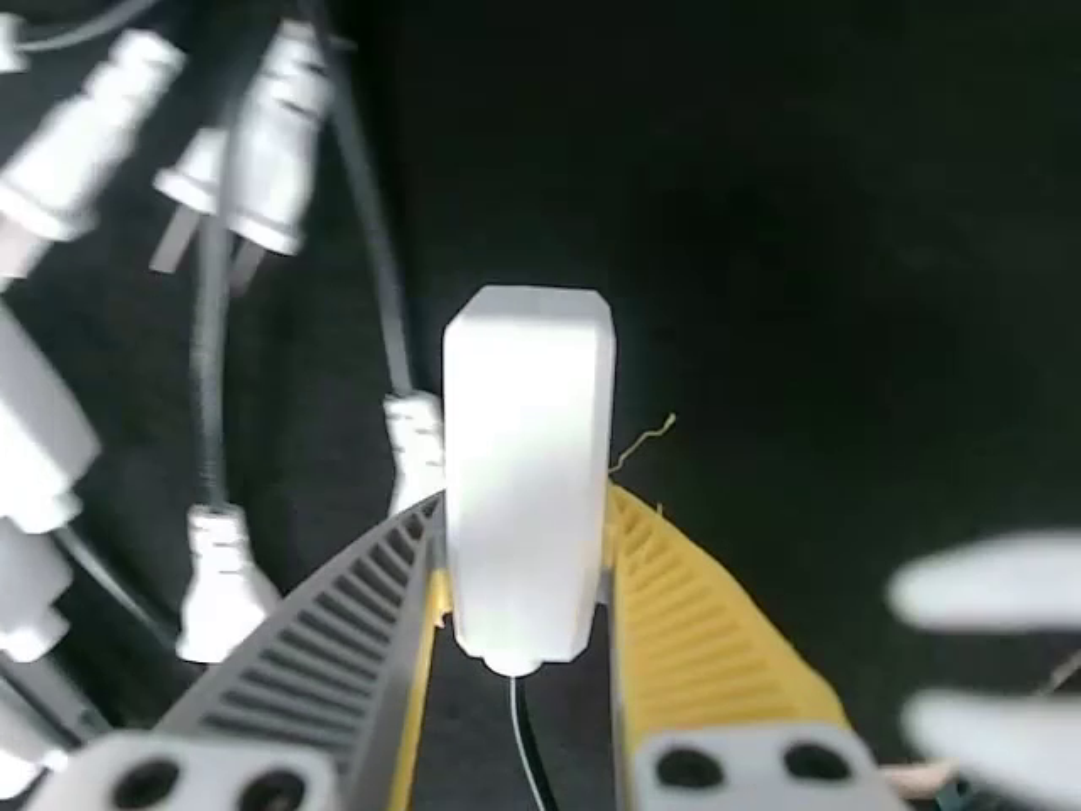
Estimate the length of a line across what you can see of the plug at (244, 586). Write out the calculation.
Actual size ≈ 1.8 cm
Edges: (191, 582), (274, 589)
Size in the image = √((274 − 191)² + (589 − 582)²) = 83 px
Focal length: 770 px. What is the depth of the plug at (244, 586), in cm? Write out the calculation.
Distance = focal length × actual size ÷ size in the image = 770 × 1.8 ÷ 83 = 16.7 cm
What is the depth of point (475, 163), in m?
0.147
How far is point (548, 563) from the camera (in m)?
0.113
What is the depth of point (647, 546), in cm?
11.3
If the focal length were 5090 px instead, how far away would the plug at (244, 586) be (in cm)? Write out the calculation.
Distance = focal length × actual size ÷ size in the image = 5090 × 1.8 ÷ 83 = 110.4 cm
